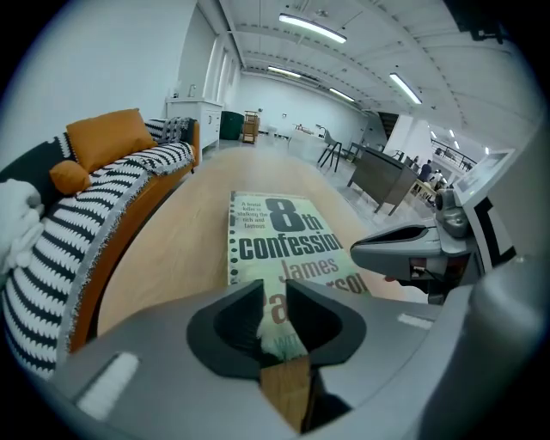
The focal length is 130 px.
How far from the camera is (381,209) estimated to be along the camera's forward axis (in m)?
1.867

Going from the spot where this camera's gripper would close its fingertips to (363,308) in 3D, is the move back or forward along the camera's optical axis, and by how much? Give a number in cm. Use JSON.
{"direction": "back", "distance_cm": 5.6}

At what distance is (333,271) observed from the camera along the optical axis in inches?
5.95

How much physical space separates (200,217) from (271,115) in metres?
5.938

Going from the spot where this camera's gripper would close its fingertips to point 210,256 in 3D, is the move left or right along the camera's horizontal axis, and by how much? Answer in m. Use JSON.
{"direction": "left", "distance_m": 0.094}

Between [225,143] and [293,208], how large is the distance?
2940 millimetres

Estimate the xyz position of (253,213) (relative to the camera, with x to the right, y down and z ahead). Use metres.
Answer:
(-0.032, -0.004, 0.201)

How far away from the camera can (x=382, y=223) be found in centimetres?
148.1

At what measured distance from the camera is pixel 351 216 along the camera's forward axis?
341 mm

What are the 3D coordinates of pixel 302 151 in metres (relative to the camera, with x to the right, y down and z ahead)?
(0.663, -1.516, 2.837)

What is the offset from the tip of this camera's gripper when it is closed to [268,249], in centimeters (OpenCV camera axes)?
(-1.5, -1.2, 4.6)

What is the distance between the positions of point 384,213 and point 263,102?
5509 millimetres

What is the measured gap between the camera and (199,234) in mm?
185

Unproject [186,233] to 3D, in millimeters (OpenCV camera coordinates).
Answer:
(-136, 27, 180)

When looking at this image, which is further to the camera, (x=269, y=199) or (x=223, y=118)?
(x=223, y=118)

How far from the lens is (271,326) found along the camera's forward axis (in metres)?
0.093

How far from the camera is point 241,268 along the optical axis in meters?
0.128

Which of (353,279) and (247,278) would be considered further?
(353,279)

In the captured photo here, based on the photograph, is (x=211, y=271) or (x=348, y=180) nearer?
(x=211, y=271)

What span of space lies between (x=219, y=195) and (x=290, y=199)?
0.154 metres

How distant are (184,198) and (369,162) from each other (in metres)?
2.224

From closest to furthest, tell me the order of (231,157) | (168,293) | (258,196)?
1. (168,293)
2. (258,196)
3. (231,157)

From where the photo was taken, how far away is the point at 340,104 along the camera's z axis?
421.4 cm

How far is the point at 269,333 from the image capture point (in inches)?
3.46

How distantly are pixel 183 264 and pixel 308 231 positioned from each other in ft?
0.603

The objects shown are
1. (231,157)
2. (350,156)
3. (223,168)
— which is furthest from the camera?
(350,156)

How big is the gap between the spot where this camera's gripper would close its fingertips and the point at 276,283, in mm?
23
